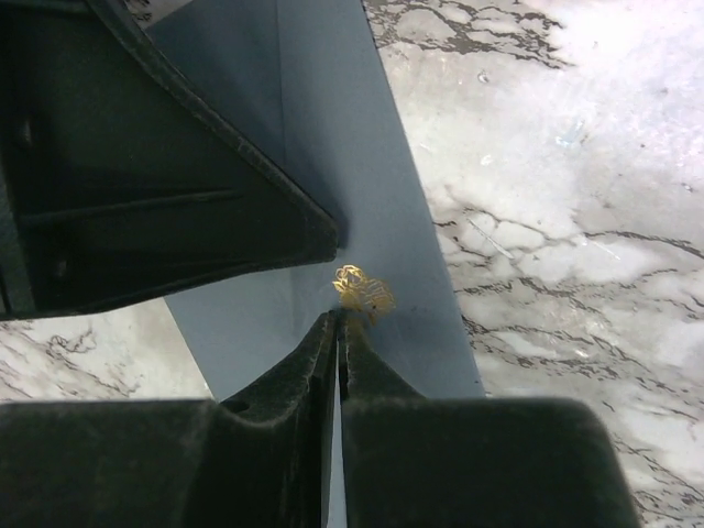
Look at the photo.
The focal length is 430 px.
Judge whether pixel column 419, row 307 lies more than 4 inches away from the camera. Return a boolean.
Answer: true
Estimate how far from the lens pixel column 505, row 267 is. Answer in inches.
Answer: 5.2
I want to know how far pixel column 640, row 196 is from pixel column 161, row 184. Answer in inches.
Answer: 4.9
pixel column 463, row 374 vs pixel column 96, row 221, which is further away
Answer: pixel column 463, row 374
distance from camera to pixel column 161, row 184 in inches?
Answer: 4.1
